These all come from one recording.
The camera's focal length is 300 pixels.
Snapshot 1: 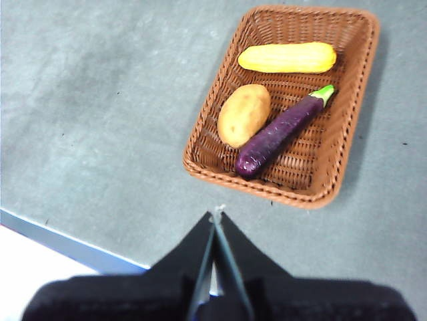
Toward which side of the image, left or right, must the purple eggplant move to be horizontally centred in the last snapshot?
left
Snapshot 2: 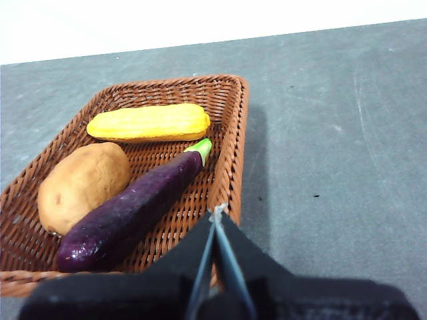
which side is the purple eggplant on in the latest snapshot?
left
